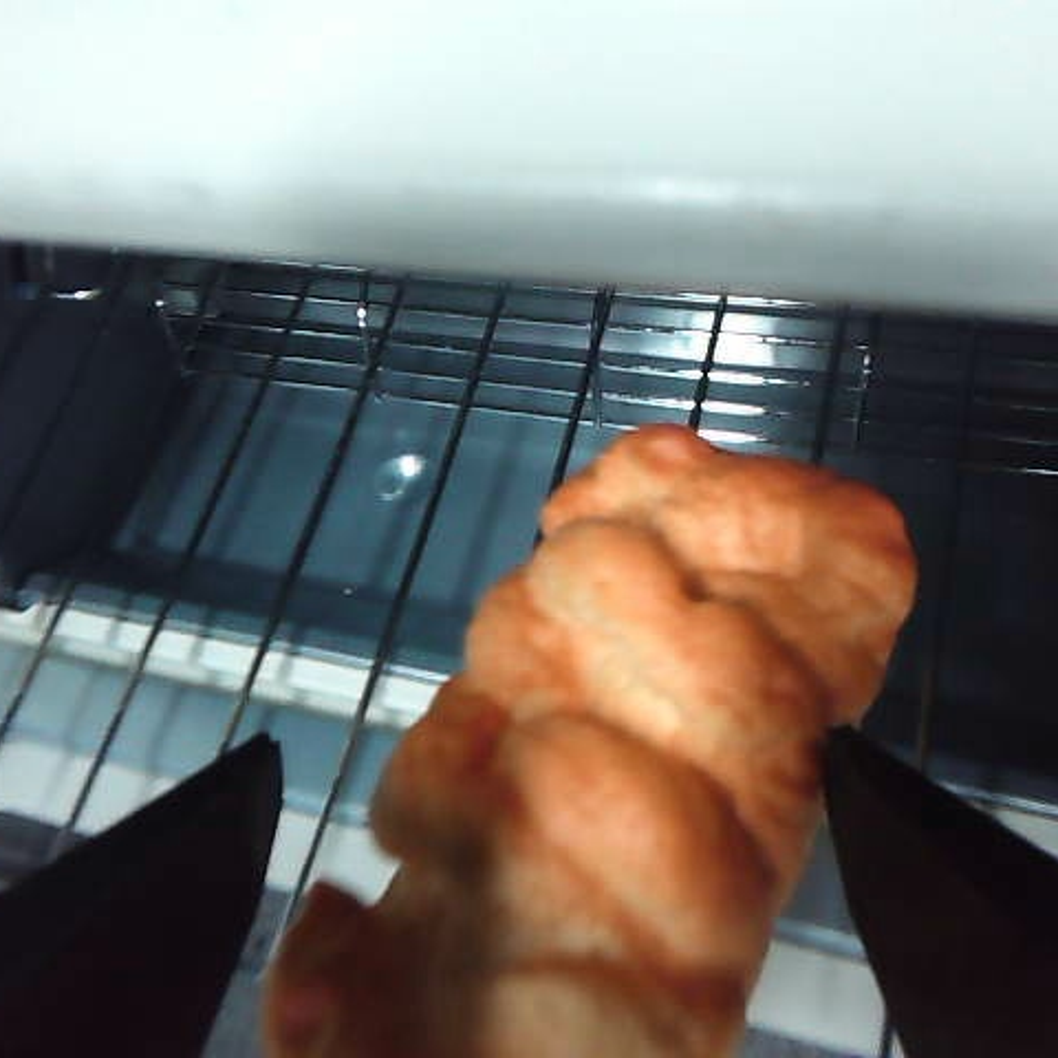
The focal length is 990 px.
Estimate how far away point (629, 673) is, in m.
0.12
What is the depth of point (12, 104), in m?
0.07
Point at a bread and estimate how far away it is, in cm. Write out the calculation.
Location: (600, 810)
Endpoints: (426, 714), (800, 864)
Size in pixels = sqrt((800 - 426)**2 + (864 - 714)**2) = 403 px
Real size ~ 5.0 cm
Depth = focal length * real size / size in pixels = 990 * 5.0 / 403 = 12.3 cm
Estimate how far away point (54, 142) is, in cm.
7.6
